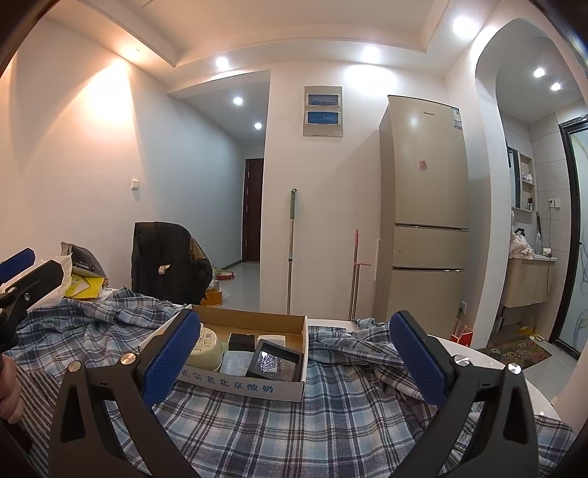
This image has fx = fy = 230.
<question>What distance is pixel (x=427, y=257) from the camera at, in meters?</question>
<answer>1.151 m</answer>
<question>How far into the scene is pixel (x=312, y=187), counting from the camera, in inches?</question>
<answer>67.4 in</answer>
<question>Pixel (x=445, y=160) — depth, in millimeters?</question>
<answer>1055 mm</answer>
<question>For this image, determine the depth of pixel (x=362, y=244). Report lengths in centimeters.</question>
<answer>167.5 cm</answer>
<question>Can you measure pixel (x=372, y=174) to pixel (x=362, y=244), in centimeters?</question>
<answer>55.0 cm</answer>
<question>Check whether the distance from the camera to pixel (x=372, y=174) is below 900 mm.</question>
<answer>no</answer>
